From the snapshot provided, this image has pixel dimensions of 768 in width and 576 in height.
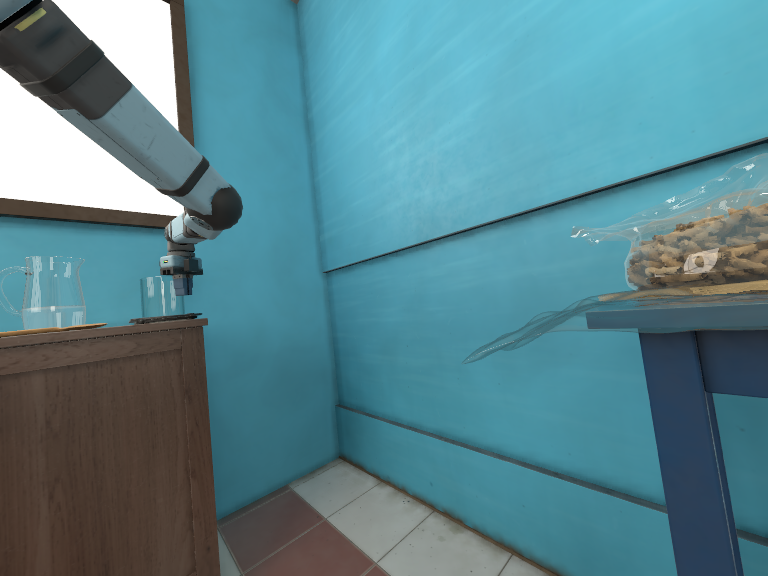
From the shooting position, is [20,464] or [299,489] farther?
[299,489]

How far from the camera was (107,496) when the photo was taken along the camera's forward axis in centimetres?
69.2

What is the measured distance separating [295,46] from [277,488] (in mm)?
2334

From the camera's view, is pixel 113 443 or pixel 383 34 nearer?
pixel 113 443

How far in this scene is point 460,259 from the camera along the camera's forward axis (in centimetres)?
100.1

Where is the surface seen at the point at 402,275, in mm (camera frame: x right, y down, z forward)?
(77, -52, 1205)

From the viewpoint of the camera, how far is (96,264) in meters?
1.016

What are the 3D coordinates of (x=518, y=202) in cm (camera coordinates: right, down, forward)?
(38.4, -24.4, 83.2)

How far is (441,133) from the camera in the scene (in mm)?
1014

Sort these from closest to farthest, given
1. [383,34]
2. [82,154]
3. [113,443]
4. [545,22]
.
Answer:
[113,443] < [545,22] < [82,154] < [383,34]

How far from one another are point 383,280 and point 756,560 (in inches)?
45.41

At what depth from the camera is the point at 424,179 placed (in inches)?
42.37

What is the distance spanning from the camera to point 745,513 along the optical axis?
0.562 m

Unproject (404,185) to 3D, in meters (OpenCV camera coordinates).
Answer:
(0.081, -0.405, 1.150)

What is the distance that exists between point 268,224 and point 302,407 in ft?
3.043

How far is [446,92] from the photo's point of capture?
99.2 cm

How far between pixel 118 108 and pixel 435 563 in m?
1.274

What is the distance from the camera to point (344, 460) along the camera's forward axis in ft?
4.965

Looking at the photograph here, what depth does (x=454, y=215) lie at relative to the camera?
3.242 ft

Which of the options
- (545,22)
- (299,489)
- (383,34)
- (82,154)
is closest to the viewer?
(545,22)

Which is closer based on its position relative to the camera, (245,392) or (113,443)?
(113,443)

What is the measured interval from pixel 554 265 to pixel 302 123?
5.032ft

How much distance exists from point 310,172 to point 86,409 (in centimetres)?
137.4
